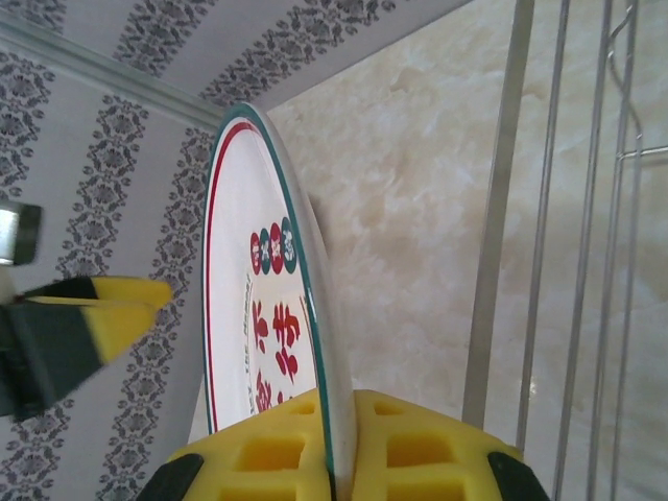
- measured distance the surface at <335, 139> to the surface at <242, 306>: 37.1 centimeters
- the surface at <182, 222> z distance from camera: 71.8 centimeters
- less depth (the surface at <327, 457> vs the surface at <550, 310>): the surface at <327, 457>
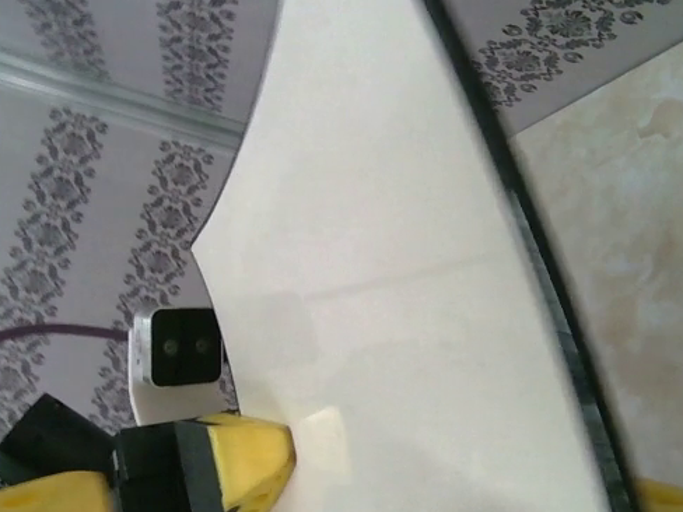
- measured distance the surface at <72, 141> to the surface at <189, 467>: 57.5 centimeters
- the surface at <171, 385> z distance from camera: 28.3 centimeters
- less depth (the surface at <665, 382> vs the surface at <191, 93>): the surface at <665, 382>
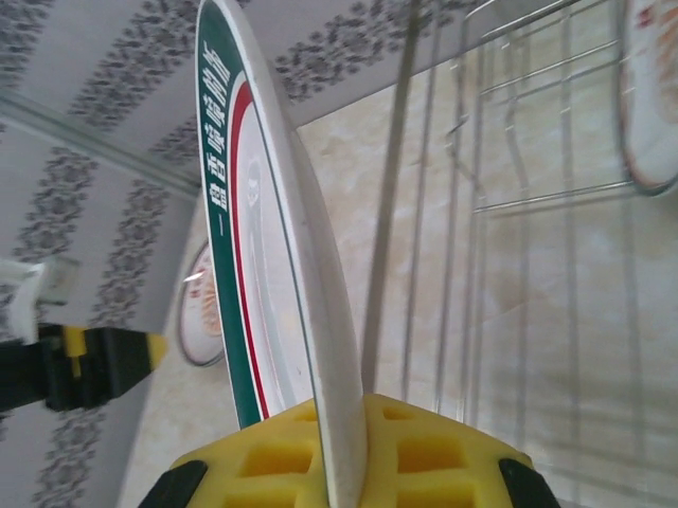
- measured distance the surface at <560, 326> to the surface at <639, 323>: 4.4 centimeters
- the surface at <465, 186> z distance from camera: 36.7 centimeters
- less depth (the surface at <438, 253> vs the surface at <639, 323>): the surface at <639, 323>
